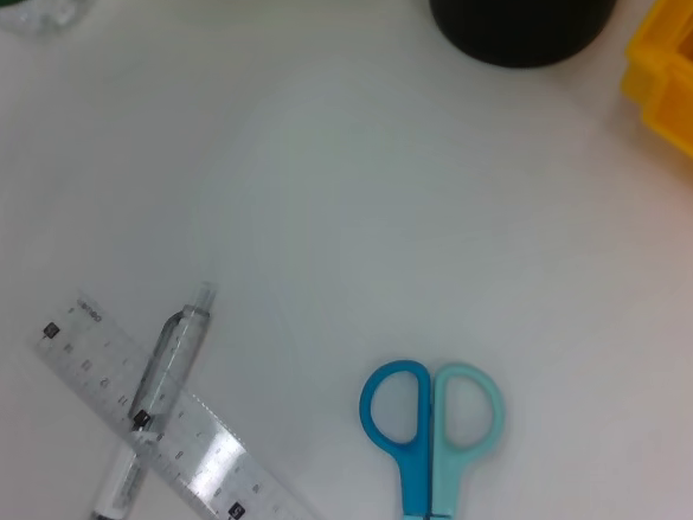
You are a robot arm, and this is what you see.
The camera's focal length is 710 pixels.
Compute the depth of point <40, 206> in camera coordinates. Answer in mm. 312 millimeters.
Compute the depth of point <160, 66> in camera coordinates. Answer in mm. 324 millimeters.
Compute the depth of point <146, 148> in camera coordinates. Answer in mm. 313 millimeters.
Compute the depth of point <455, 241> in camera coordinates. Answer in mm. 286 millimeters.
